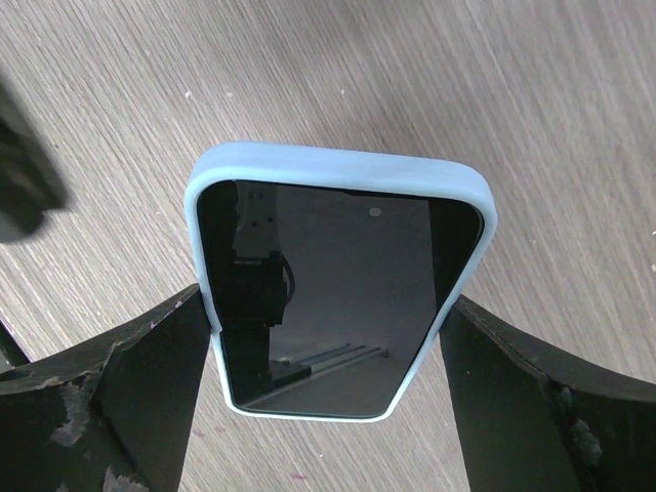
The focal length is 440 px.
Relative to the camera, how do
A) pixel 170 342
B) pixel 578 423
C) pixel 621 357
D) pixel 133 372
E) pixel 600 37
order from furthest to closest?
pixel 621 357, pixel 600 37, pixel 170 342, pixel 133 372, pixel 578 423

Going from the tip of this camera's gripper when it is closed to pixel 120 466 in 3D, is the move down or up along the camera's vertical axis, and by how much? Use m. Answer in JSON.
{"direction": "down", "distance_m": 0.025}

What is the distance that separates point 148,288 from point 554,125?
255mm

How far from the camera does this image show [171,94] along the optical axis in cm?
24.6

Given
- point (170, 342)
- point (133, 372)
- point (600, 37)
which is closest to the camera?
point (133, 372)

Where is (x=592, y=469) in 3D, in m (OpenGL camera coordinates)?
(0.038, -0.032, -0.062)

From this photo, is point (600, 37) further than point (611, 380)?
Yes

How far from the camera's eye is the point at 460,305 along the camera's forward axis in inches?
4.93

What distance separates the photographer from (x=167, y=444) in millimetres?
108

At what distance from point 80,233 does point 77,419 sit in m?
0.224

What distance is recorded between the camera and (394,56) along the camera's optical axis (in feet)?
0.785

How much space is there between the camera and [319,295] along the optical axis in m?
0.126

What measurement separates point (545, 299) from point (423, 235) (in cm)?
19.7

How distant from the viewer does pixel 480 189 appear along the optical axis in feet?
0.322

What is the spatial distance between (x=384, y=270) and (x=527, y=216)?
0.569ft

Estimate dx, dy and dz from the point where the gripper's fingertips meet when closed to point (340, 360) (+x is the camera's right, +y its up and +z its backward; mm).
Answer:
(5, -22, -5)

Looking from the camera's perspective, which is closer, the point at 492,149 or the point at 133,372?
the point at 133,372

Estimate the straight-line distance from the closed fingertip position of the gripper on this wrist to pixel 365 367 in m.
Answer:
0.031

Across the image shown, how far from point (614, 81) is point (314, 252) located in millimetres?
225

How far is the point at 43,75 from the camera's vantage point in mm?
245

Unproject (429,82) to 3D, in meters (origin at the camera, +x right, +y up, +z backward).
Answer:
(0.056, 0.090, -0.242)

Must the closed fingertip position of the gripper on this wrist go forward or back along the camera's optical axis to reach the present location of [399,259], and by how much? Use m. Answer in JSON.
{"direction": "back", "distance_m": 0.036}

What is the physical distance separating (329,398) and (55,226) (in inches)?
7.78

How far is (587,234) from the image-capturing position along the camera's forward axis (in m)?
0.257

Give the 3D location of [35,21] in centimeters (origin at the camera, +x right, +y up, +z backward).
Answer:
(-15.8, 12.1, -23.9)

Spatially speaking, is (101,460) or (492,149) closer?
(101,460)

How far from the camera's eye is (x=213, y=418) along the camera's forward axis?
0.947 ft
